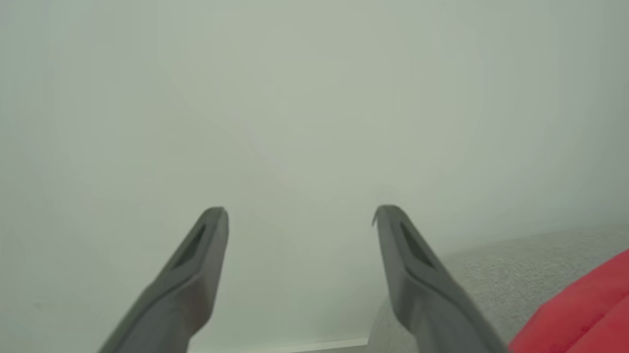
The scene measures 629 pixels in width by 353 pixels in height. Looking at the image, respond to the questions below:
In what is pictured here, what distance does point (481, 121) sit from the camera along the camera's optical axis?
436mm

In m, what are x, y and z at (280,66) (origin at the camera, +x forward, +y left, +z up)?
(0.392, 0.035, 0.113)

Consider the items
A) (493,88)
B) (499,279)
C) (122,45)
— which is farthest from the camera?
(493,88)

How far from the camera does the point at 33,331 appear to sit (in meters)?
0.497

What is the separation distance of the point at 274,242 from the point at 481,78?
0.984 feet

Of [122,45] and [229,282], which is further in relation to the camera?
[229,282]

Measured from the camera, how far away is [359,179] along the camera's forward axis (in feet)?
1.480

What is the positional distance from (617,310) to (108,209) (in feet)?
1.514

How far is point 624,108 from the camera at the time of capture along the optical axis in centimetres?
44.3

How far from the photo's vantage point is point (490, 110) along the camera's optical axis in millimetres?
431

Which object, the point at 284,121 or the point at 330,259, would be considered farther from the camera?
the point at 330,259

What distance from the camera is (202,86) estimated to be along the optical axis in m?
0.392

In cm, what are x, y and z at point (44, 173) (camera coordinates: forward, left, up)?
(41.1, 30.8, 0.4)

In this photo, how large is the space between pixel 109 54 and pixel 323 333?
44.5cm

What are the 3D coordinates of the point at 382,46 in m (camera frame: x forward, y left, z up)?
(0.393, -0.068, 0.132)

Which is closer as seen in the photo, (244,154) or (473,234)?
(244,154)

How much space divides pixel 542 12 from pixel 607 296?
32.9 cm

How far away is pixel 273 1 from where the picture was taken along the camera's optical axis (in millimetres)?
366

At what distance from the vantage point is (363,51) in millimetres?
393

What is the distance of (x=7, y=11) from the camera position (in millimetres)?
343

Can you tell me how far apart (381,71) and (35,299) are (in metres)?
0.527

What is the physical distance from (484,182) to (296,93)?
24.9cm

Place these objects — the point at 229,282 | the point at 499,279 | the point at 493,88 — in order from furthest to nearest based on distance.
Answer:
the point at 229,282, the point at 493,88, the point at 499,279
